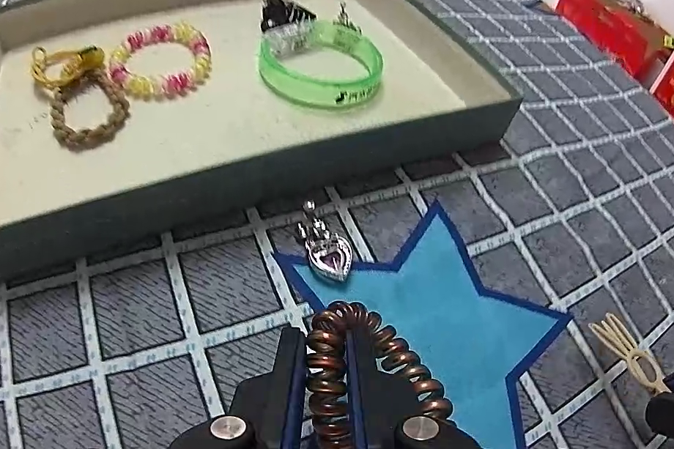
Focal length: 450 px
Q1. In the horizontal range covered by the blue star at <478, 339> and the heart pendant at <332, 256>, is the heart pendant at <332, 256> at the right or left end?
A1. left

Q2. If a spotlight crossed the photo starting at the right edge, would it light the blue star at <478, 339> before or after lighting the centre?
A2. before

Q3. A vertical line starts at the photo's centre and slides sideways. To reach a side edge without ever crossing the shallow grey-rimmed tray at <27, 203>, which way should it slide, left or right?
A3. right

